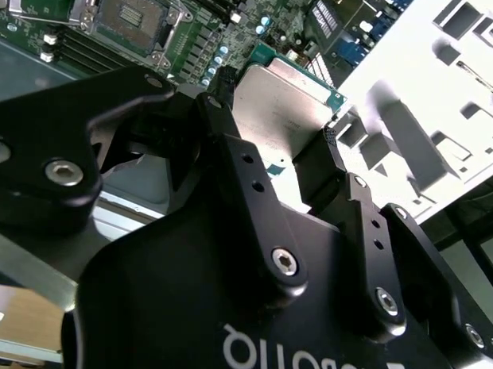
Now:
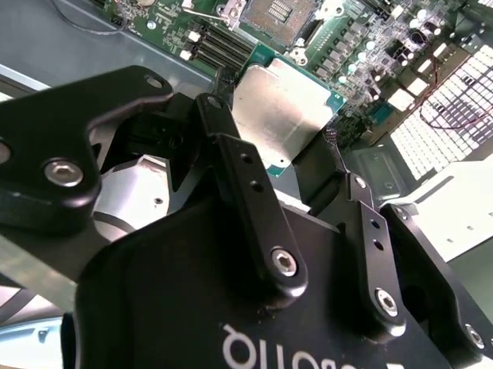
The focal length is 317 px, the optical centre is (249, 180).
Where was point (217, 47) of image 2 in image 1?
[80, 50]
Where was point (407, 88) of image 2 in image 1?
hidden
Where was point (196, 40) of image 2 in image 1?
[51, 43]
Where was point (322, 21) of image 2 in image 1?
[173, 26]
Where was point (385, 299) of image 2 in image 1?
on the gripper
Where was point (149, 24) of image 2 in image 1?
[10, 27]
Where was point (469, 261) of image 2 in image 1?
hidden
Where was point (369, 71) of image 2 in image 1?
hidden
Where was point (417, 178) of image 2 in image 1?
hidden
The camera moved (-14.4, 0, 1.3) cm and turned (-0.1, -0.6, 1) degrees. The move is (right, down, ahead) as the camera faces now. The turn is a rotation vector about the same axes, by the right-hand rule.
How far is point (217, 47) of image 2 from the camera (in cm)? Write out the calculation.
Same point in image 1: (80, 50)
Lens distortion: small
Without the rotation = (80, 50) rotated by (0.1, 0.6, -1) degrees = (82, 53)
Shift in x = 82 - 217 = -135 px
Pixels from centre = 82 - 249 = -167 px
Depth = (focal length * move right - pixels from centre * move ahead) / shift = (317 * (-14.4) - (-167) * 1.3) / (-135) = (-4564.8 - (-217.1)) / (-135) = -4347.7 / (-135) = 32.2 cm
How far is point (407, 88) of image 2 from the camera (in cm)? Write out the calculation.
Same point in image 1: hidden, so can't triangulate
Estimated depth: about 32.2 cm
